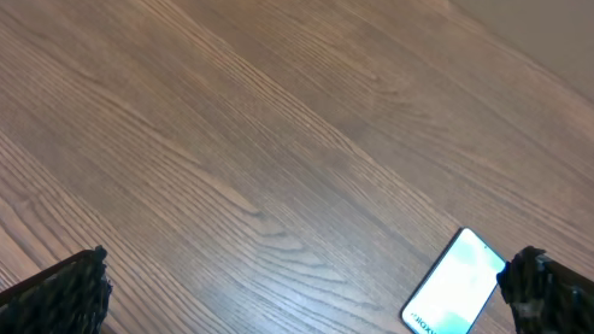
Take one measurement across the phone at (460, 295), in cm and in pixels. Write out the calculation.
True span ~ 7.9 cm
Edge pixels: (429, 273), (481, 310)
Apparent span = sqrt((481 - 429)**2 + (310 - 273)**2) = 64 px
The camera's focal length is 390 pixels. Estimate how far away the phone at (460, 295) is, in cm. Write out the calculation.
Distance = focal length * true span / apparent span = 390 * 7.9 / 64 = 48.1 cm
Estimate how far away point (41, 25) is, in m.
0.525
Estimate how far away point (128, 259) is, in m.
0.431
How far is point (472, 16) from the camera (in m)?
0.720
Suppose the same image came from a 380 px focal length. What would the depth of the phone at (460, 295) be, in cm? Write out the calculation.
Distance = focal length * true span / apparent span = 380 * 7.9 / 64 = 46.9 cm
